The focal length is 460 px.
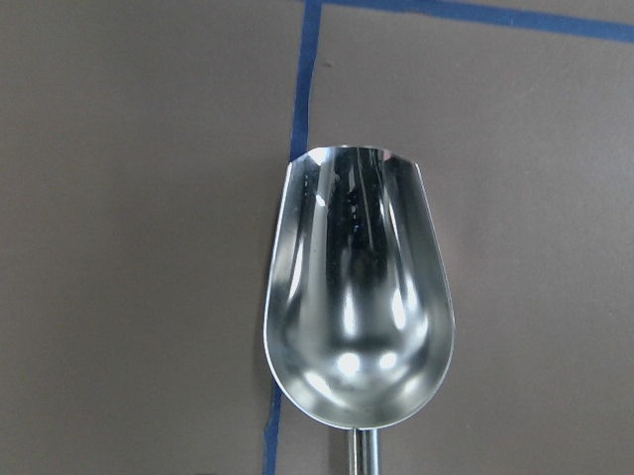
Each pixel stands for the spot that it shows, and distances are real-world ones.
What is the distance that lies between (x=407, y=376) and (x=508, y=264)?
0.304ft

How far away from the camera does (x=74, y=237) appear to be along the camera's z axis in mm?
266

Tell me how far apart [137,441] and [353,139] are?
0.740ft

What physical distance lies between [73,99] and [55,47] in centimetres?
2.9

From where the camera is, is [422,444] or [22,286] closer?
[22,286]

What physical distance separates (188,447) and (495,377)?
0.195m

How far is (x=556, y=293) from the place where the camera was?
28.3 centimetres

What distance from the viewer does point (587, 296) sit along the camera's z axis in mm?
285

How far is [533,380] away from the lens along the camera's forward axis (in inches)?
11.34

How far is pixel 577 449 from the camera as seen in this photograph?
0.294 m

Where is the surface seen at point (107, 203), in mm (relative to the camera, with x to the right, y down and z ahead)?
(-122, -19, 265)

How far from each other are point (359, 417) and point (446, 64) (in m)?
0.209

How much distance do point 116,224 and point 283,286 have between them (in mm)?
104

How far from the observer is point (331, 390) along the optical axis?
25.7cm

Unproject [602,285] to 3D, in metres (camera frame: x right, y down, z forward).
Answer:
(0.177, 0.031, 0.285)

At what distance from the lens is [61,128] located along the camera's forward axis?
10.22 inches

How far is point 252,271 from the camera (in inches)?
10.74

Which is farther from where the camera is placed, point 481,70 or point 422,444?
point 422,444

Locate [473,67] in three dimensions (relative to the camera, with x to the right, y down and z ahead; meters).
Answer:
(0.090, -0.098, 0.267)

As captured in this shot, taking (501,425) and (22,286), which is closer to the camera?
(22,286)

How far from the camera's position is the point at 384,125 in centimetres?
26.8
